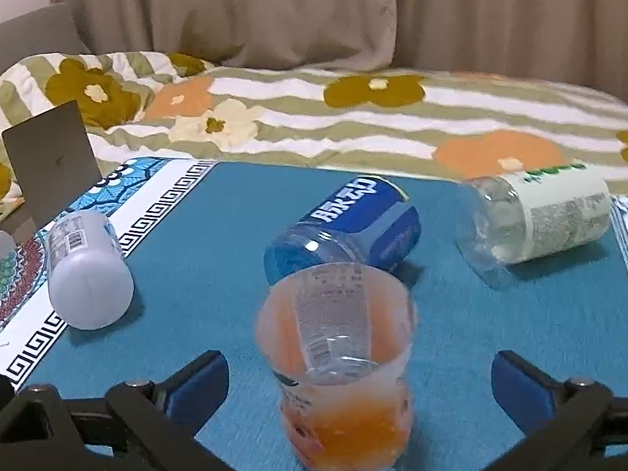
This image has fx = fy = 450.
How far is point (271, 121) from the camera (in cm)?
103.3
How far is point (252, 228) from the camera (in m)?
0.360
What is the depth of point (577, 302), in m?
0.276
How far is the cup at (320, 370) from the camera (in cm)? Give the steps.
Physical size ≈ 4.6 cm
Edges: (272, 370), (405, 370)
Size in the image = 405 − 272 = 133 px
Depth = focal length × physical size ÷ size in the image = 450 × 4.6 ÷ 133 = 15.6 cm
